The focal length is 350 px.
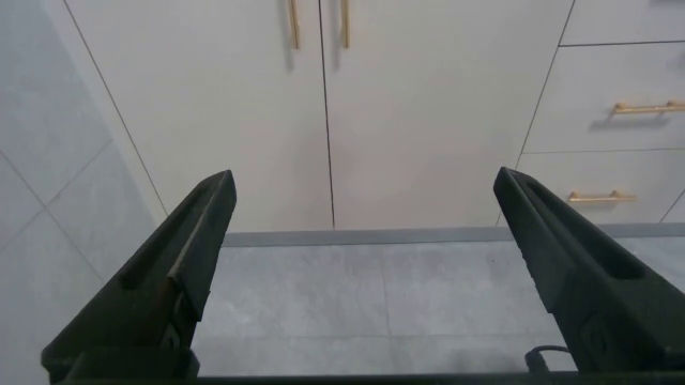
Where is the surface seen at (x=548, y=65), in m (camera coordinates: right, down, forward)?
(0.374, -0.236, 0.625)

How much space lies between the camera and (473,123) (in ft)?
2.313

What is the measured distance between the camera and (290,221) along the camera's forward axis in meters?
0.909

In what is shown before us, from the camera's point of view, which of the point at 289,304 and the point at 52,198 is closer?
the point at 52,198

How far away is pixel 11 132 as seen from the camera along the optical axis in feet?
1.718

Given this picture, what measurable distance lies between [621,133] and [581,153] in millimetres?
79

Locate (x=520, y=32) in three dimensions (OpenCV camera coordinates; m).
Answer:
(0.304, -0.278, 0.587)

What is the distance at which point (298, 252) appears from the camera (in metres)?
1.043

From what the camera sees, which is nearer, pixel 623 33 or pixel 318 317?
pixel 623 33

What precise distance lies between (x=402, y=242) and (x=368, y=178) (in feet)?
1.048

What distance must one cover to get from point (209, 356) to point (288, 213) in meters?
0.396

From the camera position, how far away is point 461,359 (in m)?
0.789

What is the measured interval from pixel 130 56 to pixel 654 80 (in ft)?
3.173

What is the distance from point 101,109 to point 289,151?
385 mm

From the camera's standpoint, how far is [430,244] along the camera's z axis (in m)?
1.028

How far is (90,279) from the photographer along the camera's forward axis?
0.698m

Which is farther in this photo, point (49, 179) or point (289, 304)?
point (289, 304)

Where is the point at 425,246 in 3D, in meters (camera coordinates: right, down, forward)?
(0.247, 0.148, 1.027)

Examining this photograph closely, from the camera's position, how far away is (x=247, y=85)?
2.148 ft

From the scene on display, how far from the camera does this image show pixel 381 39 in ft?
1.948

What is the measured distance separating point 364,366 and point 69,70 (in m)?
0.839
